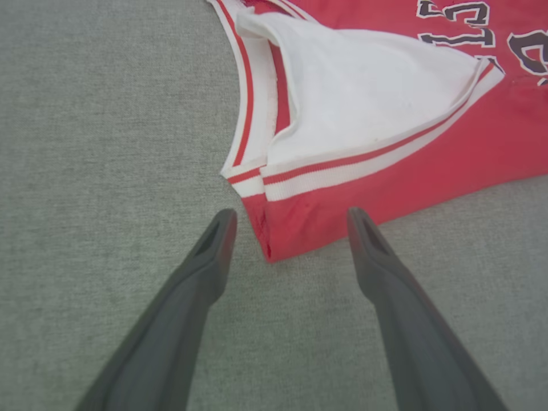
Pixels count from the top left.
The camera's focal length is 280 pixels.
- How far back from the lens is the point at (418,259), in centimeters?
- 14.3cm from the camera.
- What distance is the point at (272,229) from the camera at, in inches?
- 5.4in.
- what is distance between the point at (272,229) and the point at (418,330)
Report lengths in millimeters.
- About 85mm apart.
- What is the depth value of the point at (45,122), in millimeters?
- That's 158mm.
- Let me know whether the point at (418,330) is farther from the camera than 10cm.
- no
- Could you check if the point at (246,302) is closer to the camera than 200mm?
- yes
